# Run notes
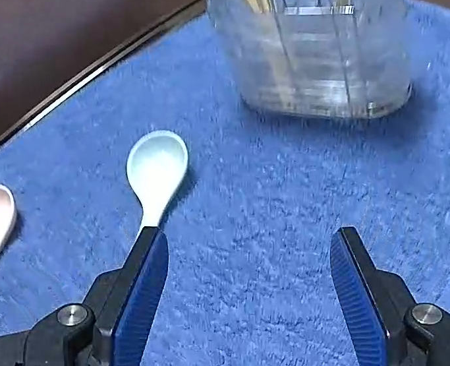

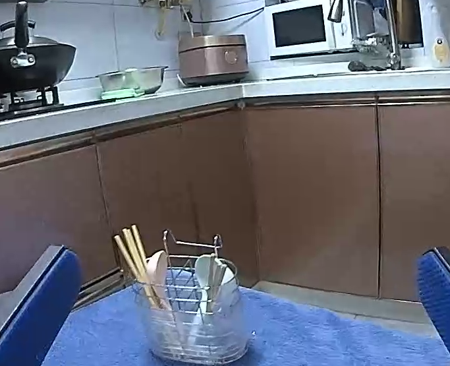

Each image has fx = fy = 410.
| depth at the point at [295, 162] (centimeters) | 127 |
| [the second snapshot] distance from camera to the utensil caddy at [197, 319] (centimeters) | 50 |
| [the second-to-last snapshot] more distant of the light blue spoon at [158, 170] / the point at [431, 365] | light blue spoon at [158, 170] |
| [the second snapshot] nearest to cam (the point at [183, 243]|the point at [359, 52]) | point at [183, 243] |
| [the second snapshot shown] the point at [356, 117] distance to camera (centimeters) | 110 |
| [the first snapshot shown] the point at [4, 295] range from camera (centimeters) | 28 |
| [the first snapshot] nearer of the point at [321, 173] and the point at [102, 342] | point at [102, 342] |
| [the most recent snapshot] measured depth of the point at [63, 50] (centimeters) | 95 |
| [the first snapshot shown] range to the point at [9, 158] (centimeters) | 41 |
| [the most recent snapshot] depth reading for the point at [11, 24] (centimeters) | 93 |
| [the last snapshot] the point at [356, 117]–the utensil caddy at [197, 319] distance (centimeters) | 82 |
